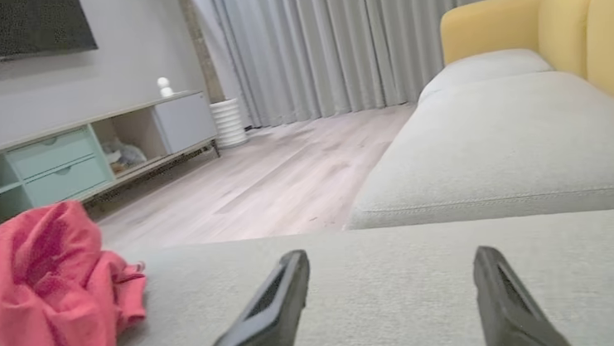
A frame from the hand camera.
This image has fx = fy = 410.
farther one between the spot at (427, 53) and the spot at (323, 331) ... The spot at (427, 53).
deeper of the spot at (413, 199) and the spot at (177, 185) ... The spot at (177, 185).
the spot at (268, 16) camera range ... 3.9 meters.
